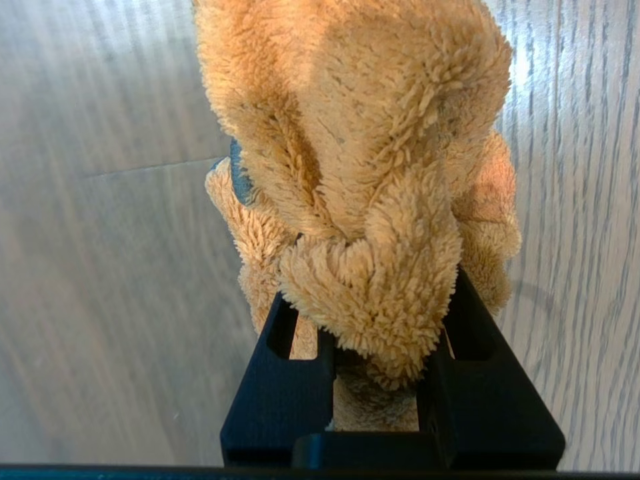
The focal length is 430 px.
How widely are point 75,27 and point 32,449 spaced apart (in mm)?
326

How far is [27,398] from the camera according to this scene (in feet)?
1.077

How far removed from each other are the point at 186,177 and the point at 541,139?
0.632 feet

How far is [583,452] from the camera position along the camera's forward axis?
0.284 metres

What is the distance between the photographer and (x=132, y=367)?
30.4 centimetres

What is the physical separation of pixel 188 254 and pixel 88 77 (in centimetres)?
11.1

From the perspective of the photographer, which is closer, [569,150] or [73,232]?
[569,150]

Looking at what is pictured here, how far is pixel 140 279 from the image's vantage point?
275 mm

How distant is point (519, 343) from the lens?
0.850ft

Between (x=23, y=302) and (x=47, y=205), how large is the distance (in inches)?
3.12

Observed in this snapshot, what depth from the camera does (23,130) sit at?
0.248 metres

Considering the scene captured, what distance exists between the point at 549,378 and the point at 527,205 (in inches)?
4.64

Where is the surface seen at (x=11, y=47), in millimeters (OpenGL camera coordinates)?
(-166, 104, -231)

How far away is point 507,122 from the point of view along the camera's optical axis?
0.212 metres

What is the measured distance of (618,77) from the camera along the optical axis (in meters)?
0.201

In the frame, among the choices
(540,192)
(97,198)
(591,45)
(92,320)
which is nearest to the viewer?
(591,45)

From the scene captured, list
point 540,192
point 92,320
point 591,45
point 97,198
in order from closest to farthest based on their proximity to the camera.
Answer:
1. point 591,45
2. point 540,192
3. point 97,198
4. point 92,320

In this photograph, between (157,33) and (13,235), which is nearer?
(157,33)

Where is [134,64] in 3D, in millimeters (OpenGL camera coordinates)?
(-98, 93, -227)

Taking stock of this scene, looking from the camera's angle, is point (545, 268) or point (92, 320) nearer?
point (545, 268)

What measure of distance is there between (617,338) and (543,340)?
0.044 metres

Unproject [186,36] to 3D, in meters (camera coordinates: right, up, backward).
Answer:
(-0.068, 0.103, -0.217)

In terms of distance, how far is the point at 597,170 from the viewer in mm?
217
